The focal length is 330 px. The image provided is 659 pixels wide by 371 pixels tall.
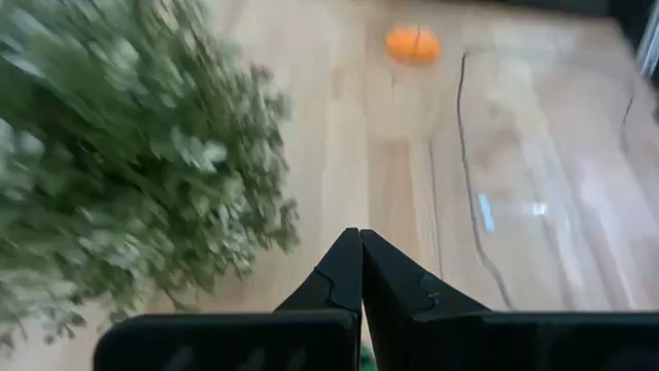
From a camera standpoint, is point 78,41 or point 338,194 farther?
point 338,194

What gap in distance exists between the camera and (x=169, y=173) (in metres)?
0.14

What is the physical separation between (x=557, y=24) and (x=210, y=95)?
23.75 inches

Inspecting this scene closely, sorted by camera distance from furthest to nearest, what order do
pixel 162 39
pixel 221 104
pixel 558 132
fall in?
pixel 558 132, pixel 221 104, pixel 162 39

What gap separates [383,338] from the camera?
7.7 cm

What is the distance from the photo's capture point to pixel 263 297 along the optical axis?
0.934 ft

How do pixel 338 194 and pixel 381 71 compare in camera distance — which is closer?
pixel 338 194

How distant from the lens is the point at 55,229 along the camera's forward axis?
127 mm

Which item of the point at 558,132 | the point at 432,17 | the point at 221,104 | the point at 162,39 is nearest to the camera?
the point at 162,39

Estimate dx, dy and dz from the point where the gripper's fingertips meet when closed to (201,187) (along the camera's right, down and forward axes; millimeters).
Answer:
(-65, -20, 31)

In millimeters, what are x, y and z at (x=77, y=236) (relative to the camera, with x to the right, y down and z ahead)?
(-101, 19, 130)

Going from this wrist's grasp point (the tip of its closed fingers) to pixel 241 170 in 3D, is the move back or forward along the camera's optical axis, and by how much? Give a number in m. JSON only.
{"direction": "forward", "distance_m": 0.048}

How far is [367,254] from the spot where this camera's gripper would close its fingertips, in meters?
0.02

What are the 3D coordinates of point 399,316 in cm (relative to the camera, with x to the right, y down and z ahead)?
(1.3, 2.5, 6.5)

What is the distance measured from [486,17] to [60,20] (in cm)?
55.8

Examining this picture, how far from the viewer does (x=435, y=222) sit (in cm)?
33.8

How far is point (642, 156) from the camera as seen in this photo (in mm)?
414

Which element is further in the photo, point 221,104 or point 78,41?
point 221,104

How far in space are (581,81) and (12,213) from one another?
60.5 cm

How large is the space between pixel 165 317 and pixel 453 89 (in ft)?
1.49

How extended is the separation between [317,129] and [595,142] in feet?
1.15

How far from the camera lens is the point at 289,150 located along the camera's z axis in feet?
1.17

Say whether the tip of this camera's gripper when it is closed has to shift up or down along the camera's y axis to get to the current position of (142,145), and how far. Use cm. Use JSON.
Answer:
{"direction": "up", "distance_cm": 3.6}

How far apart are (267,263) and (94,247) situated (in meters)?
0.17

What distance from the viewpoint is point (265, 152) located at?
0.18 meters

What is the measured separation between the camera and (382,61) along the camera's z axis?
43.7 cm

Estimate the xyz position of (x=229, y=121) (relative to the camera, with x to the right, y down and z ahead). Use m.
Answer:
(-0.048, -0.031, 0.153)
